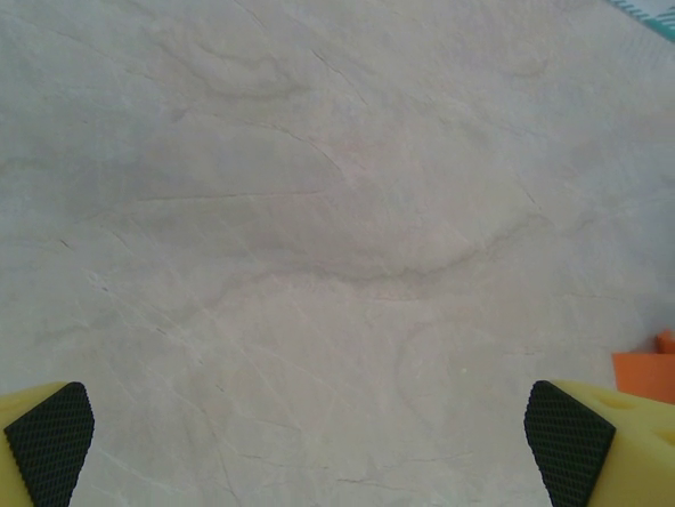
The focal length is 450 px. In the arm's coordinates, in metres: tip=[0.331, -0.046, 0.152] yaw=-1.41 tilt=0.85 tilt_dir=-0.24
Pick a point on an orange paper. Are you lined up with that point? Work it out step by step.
Orange paper: pixel (647, 373)
Going straight down, the gripper lands at: (189, 391)
Gap right in the image: about 0.318 m
Gap up in the image: about 0.007 m
Image right, in the arm's axes = (cos(yaw), sin(yaw)) = (cos(-1.41), sin(-1.41)) = (0.160, -0.987)
Image up, in the arm's axes = (-sin(yaw), cos(yaw)) = (0.987, 0.160)
Move = gap right * image right + gap up * image up = 0.318 * (0.160, -0.987) + 0.007 * (0.987, 0.160) = (0.058, -0.313) m
Goal = tip + move = (0.331, -0.046) + (0.058, -0.313) = (0.389, -0.359) m
Length of the move = sqrt(0.058^2 + (-0.313)^2) = 0.318 m
Lined up (within 0.02 m)? 0.318 >= 0.02, so no
